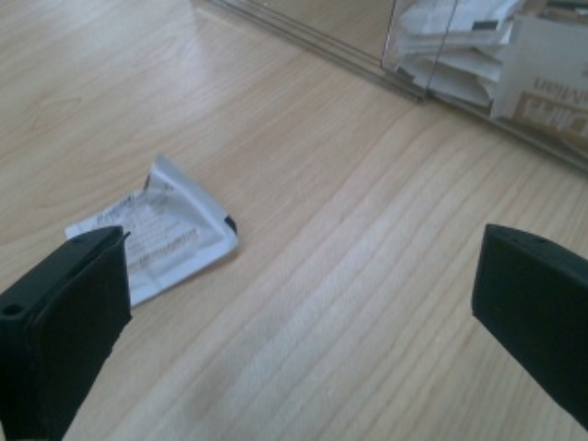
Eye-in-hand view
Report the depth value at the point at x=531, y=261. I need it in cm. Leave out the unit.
8.2
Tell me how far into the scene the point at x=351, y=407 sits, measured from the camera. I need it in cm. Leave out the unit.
13.6
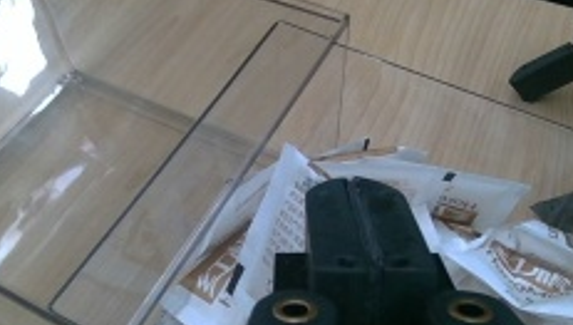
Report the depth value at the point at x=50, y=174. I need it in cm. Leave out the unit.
30.9
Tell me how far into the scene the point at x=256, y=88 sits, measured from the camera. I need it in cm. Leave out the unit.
20.2
